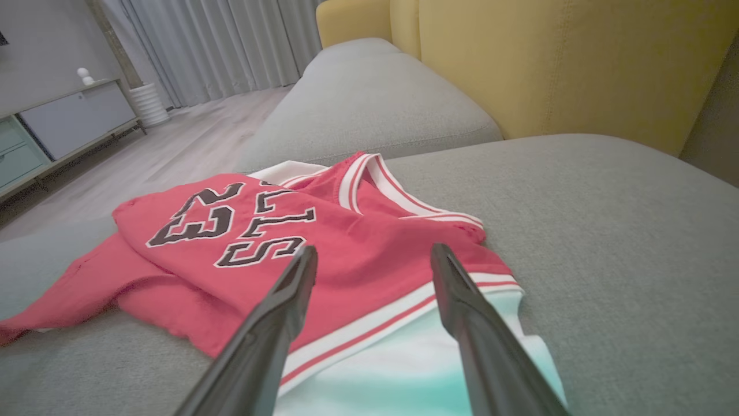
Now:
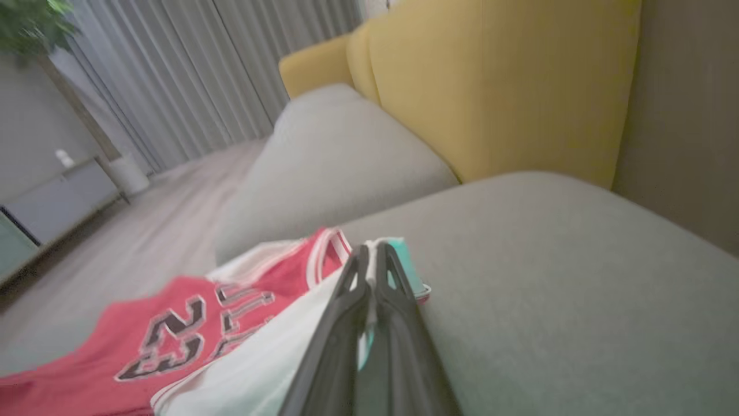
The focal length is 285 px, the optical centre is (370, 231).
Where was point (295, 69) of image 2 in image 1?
[333, 16]
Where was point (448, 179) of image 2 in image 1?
[494, 133]
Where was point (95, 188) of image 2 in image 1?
[113, 112]
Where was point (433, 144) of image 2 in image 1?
[479, 101]
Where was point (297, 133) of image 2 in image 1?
[329, 75]
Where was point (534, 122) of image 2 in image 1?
[607, 81]
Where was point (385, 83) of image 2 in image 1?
[431, 36]
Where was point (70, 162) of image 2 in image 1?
[91, 81]
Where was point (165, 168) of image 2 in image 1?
[185, 105]
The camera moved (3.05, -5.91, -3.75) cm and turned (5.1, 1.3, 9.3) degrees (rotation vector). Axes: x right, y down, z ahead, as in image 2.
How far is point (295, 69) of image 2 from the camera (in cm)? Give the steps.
Match in image 1: (333, 16)
Lens distortion: small
Without the rotation = (333, 16) rotated by (-5.1, -1.3, -9.3) degrees = (298, 61)
Parallax in y = 61 - 69 = -8 px, too small to triangulate
Estimated depth ≈ 244.3 cm
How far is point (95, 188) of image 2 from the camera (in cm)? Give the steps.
Match in image 1: (113, 112)
Lens distortion: too large to triangulate
Estimated depth ≈ 227.4 cm
